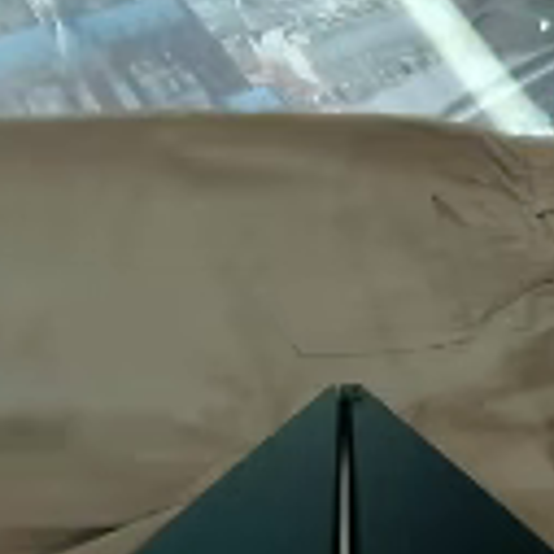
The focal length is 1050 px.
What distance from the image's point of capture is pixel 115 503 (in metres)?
0.475

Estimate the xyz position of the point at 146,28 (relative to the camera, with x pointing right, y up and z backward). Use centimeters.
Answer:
(-7.8, 14.8, -62.3)

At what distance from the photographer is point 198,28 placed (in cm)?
62.9

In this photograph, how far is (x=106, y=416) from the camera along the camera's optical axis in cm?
49.2

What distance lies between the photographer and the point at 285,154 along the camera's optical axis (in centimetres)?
58.2

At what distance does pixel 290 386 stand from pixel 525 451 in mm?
121

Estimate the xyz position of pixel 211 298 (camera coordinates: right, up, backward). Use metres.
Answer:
(-0.033, -0.011, -0.534)

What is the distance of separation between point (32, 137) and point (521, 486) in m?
0.308

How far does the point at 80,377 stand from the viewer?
0.499 metres

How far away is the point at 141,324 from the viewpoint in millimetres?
519

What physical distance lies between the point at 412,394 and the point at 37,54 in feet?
0.942

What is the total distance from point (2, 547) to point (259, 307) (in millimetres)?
168

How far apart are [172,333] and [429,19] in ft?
0.926

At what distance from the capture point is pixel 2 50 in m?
0.598

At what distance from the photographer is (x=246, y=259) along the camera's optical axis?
54.9 centimetres

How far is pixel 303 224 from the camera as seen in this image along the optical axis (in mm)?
567

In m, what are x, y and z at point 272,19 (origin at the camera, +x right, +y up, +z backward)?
(-0.003, 0.159, -0.642)

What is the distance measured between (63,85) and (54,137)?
0.045m
